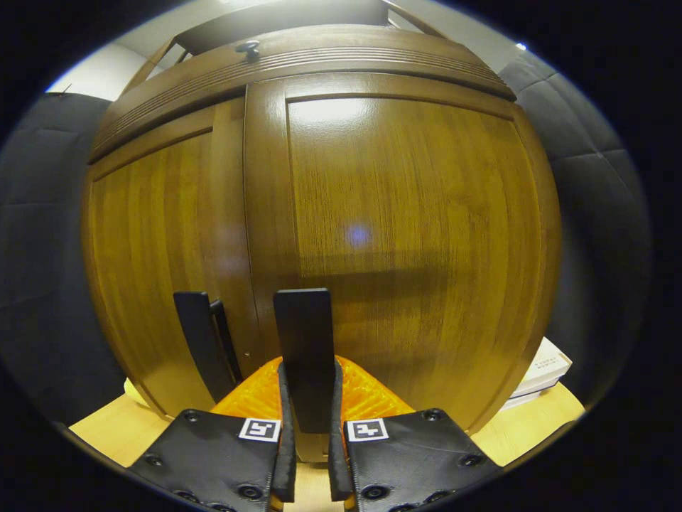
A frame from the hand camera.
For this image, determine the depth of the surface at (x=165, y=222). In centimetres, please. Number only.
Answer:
15.0
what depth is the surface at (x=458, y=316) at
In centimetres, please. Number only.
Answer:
15.3
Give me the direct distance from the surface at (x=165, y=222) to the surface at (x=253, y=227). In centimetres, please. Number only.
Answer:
8.8
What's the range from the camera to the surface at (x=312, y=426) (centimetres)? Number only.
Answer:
11.4
